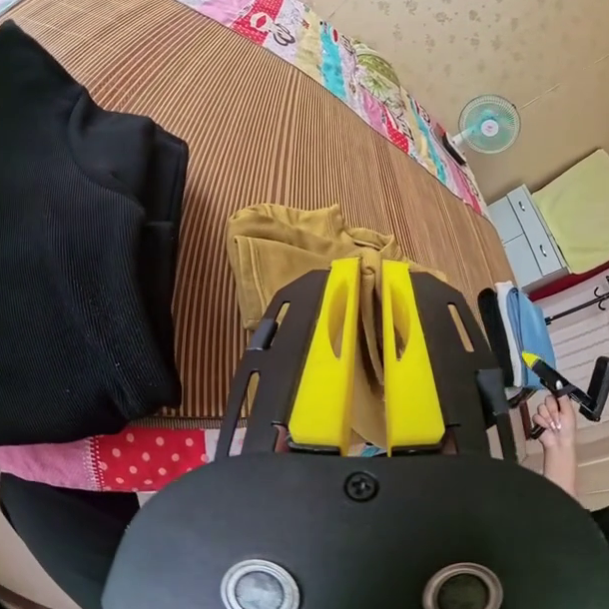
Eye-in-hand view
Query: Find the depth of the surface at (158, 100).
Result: 12.7 in
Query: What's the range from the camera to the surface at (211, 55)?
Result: 16.0 in
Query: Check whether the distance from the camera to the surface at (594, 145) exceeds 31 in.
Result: Yes
